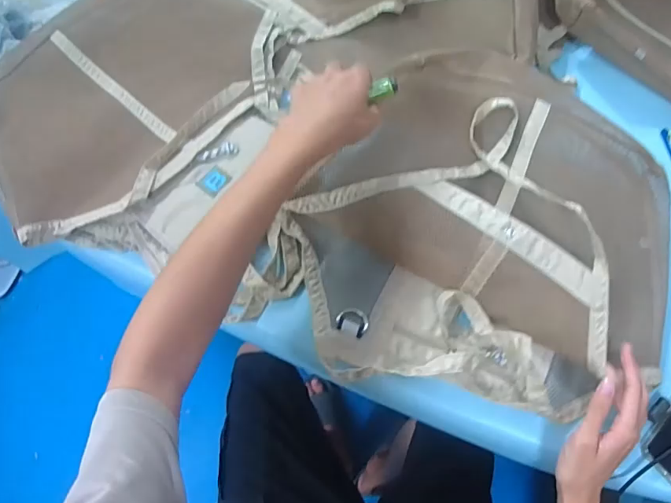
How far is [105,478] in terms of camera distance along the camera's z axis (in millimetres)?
256

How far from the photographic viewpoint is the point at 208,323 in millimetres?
376

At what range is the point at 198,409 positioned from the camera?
1202mm

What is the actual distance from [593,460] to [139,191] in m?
0.577

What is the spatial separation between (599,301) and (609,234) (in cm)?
14.7

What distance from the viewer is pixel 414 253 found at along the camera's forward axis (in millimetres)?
543

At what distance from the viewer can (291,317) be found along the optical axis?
52.9cm

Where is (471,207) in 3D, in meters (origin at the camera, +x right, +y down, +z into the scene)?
(0.145, -0.049, 0.506)

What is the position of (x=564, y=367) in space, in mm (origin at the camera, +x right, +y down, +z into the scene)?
(247, 122, 470)

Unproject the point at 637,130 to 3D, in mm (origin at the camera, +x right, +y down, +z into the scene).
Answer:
(458, -203, 628)

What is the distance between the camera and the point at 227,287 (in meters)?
0.385

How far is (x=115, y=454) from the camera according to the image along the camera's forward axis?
273 millimetres

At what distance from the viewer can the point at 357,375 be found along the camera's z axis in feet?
1.475

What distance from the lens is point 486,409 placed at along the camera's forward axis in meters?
0.446
